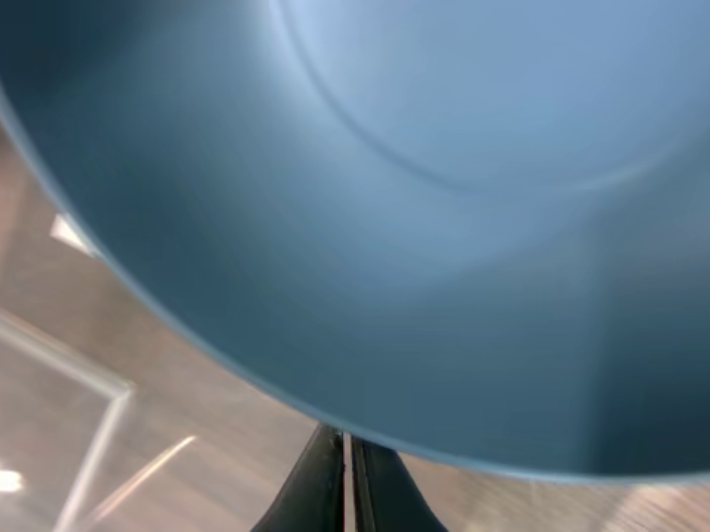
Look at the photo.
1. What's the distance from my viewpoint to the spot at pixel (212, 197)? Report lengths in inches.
4.0 inches
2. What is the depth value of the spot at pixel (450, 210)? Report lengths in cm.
12.2 centimetres
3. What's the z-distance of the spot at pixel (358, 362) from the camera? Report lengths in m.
0.093 metres
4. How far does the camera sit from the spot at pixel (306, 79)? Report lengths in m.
0.120 metres
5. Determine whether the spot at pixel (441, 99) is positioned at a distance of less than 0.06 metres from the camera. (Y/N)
N
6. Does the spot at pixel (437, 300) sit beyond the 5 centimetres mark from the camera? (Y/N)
Y
